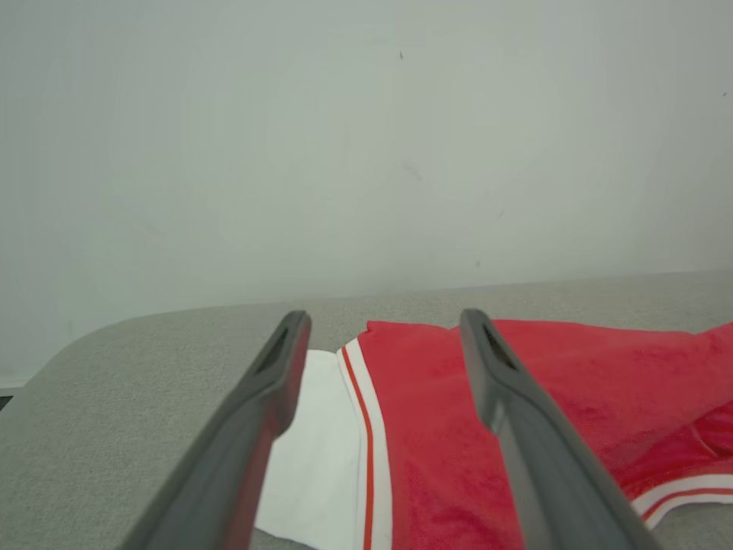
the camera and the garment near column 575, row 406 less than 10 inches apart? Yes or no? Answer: Yes.
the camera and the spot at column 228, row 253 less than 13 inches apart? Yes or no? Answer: No.
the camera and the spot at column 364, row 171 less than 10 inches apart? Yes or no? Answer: No.
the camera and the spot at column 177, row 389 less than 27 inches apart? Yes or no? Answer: Yes.
